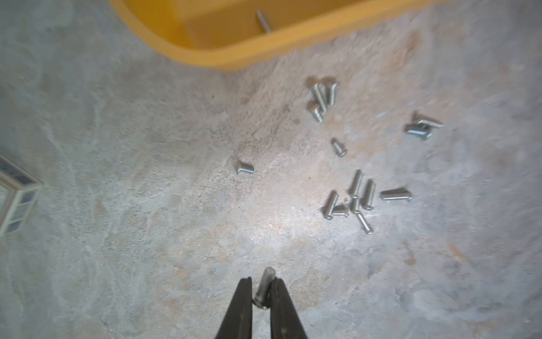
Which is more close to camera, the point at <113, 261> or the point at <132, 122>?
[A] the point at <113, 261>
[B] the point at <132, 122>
[B] the point at <132, 122>
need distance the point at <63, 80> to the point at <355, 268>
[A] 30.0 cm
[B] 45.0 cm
[A] 30.0 cm
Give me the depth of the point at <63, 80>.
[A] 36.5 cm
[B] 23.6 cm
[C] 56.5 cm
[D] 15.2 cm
[D] 15.2 cm
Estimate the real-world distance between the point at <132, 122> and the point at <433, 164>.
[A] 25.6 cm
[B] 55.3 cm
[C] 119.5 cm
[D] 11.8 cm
[A] 25.6 cm
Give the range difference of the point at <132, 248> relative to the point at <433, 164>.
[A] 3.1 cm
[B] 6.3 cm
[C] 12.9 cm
[A] 3.1 cm
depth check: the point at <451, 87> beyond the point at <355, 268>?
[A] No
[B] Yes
[A] No
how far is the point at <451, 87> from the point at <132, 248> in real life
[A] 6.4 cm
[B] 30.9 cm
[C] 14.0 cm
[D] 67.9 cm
[B] 30.9 cm
